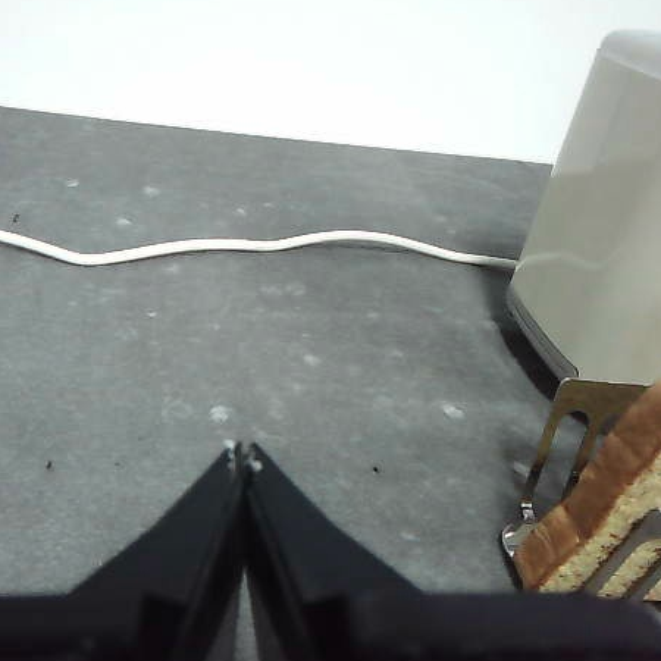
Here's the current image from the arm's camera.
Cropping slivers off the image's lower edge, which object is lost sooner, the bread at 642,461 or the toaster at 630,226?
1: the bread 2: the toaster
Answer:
1
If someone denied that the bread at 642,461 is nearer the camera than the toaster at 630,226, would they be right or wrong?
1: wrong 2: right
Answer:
1
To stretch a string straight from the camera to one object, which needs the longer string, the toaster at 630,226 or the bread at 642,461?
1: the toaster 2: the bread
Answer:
1
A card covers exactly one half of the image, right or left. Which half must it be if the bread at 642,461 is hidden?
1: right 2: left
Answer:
1
